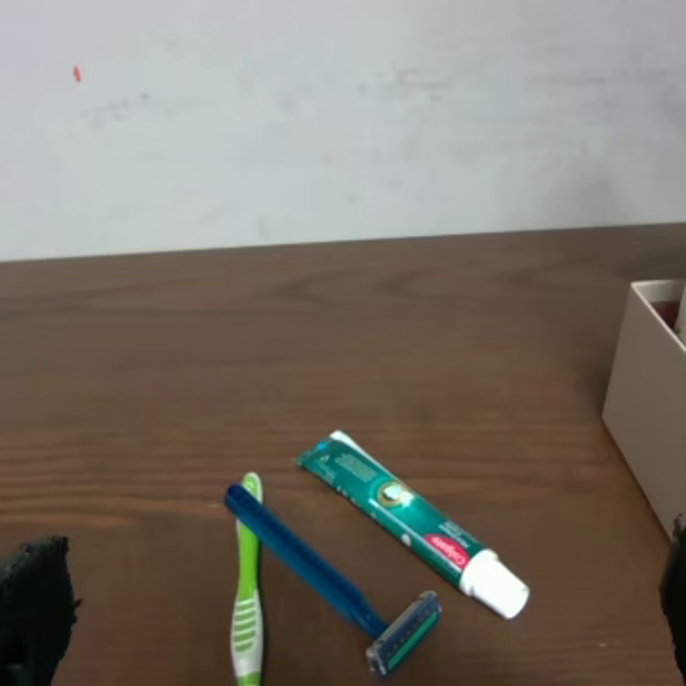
1. Which way should I push the green toothbrush at (246, 610) to get it closer to the blue razor at (395, 637): right or left, from the camera's view?
right
2. Which way in the image would the blue razor at (395, 637) need to slide to cover the green toothbrush at (246, 610), right or left?
left
